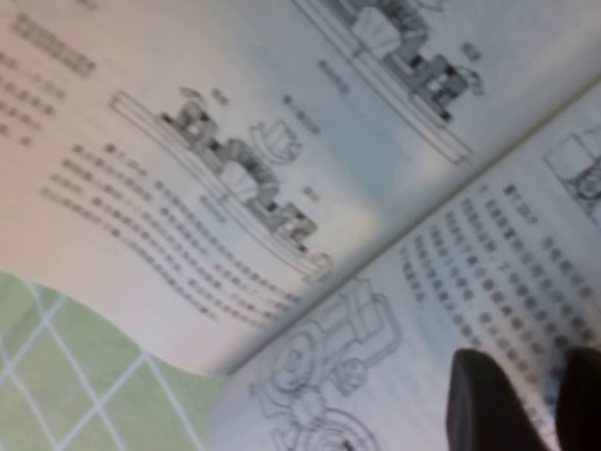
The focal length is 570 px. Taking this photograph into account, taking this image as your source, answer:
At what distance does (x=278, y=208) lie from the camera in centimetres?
16.6

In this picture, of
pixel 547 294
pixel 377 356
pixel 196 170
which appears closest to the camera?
pixel 547 294

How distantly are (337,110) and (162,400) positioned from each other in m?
0.14

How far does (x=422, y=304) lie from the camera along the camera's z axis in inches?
5.69

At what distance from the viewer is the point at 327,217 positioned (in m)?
0.16

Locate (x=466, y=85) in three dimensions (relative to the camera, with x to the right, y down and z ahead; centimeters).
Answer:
(4.1, -3.7, 14.1)

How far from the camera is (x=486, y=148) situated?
0.15 metres

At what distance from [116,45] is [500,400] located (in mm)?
139

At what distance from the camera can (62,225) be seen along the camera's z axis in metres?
0.19

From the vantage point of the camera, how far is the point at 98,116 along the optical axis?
0.570 ft

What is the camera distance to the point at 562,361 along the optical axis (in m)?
0.13

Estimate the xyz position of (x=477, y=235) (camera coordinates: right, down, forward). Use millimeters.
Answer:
(43, -1, 138)

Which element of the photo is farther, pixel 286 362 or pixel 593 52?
pixel 286 362

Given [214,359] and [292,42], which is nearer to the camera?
[292,42]

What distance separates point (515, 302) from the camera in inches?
5.20

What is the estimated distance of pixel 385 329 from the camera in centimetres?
15.0

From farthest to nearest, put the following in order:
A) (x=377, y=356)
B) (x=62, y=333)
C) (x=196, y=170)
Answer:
(x=62, y=333) → (x=196, y=170) → (x=377, y=356)

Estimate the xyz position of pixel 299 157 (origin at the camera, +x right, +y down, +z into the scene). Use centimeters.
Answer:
(0.0, -2.3, 16.1)

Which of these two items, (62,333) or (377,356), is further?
(62,333)

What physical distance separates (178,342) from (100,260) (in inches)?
1.51

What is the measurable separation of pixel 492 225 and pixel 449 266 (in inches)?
0.56

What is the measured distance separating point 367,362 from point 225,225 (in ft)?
0.19
